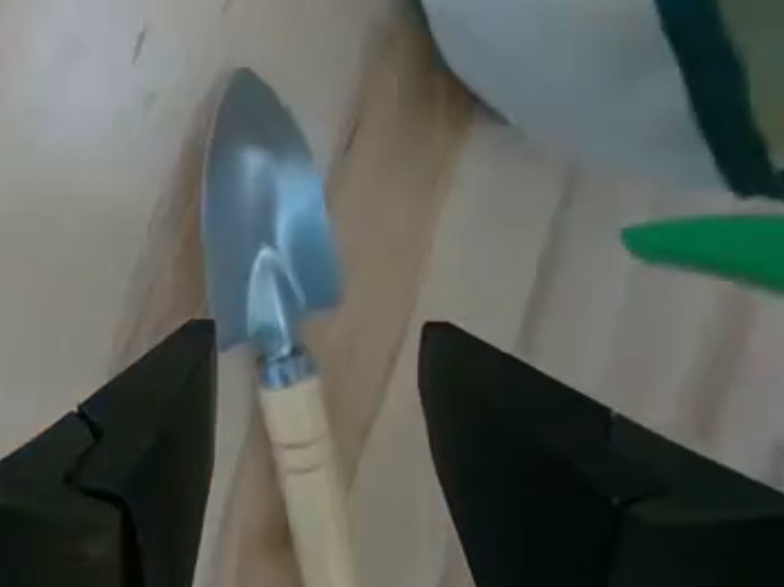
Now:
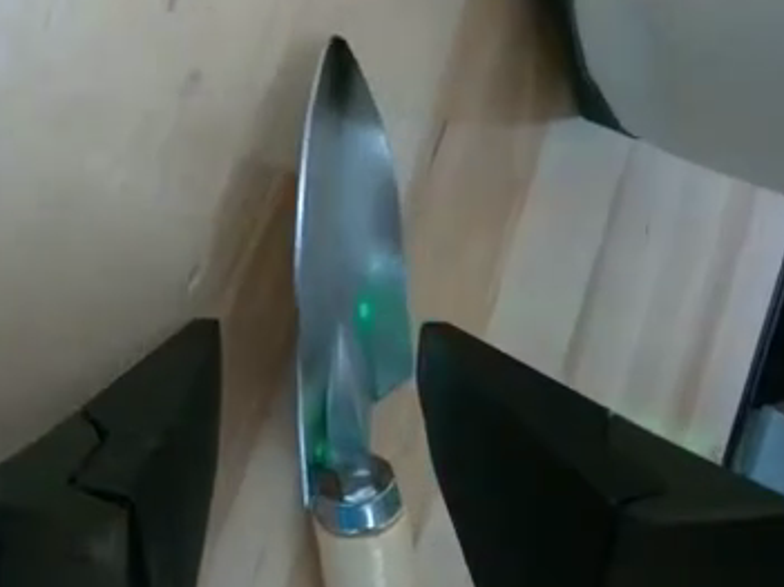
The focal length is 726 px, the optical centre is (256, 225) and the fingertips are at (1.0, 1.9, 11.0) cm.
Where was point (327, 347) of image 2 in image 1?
[246, 265]
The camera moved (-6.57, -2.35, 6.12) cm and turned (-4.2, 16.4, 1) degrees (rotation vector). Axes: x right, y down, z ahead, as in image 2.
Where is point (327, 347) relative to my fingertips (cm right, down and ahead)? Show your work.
In image 1: (246, 265)
Lens distortion: small
Without the rotation = (246, 265) rotated by (4.2, -16.4, -1) degrees = (32, 214)
Parallax in x = 32 - 327 = -295 px
Pixels from centre = 32 - 256 = -224 px
Depth = (focal length * move right - pixels from centre * move ahead) / parallax = (726 * (-6.57) - (-224) * 6.12) / (-295) = (-4769.82 - (-1370.88)) / (-295) = -3398.94 / (-295) = 11.5 cm
Right of the camera = (x - centre x) * depth / focal length = (327 - 256) * 11.5 / 726 = 1.1 cm
Down from the camera = (y - centre y) * depth / focal length = (347 - 225) * 11.5 / 726 = 1.9 cm
From the fingertips = (right, down, depth) - fingertips = (1.1, 1.9, 11.5) - (1.0, 1.9, 11.0) = (0.1, 0.0, 0.5) cm
Between the fingers? maybe
